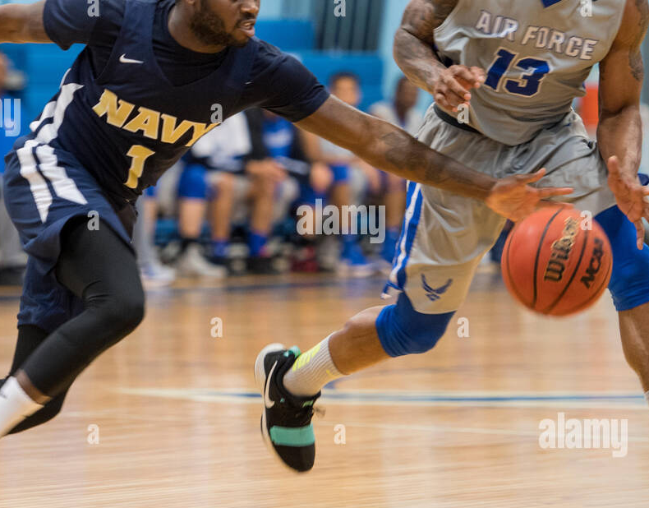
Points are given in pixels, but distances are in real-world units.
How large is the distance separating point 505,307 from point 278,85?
6510 millimetres

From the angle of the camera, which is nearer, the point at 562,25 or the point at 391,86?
the point at 562,25

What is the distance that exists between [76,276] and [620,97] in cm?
158

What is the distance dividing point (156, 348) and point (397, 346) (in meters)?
3.71

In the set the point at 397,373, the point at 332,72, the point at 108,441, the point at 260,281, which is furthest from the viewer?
the point at 332,72

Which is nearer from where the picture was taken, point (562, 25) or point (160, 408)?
point (562, 25)

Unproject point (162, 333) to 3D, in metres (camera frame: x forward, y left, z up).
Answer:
(8.65, 0.91, -0.45)

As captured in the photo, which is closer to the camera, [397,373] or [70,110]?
[70,110]

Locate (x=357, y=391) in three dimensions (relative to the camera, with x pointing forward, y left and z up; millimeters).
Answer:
(6633, -144, -595)

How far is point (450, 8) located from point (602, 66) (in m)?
0.45

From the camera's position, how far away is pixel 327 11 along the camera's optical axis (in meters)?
15.7

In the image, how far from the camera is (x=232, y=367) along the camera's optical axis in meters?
7.22

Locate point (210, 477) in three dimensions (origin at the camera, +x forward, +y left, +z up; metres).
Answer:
(4.69, 0.35, -0.68)

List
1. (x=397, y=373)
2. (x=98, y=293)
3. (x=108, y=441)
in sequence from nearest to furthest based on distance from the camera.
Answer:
(x=98, y=293) → (x=108, y=441) → (x=397, y=373)

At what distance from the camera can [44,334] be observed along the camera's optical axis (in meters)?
3.97

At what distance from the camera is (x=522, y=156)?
433 centimetres

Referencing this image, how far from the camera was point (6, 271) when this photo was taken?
11.3 metres

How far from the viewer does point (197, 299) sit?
10.6m

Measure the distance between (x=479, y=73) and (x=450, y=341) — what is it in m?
4.72

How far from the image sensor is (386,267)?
41.9 ft

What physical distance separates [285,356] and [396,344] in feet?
1.51

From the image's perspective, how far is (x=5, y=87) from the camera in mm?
11664

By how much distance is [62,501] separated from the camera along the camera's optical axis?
4.33 metres
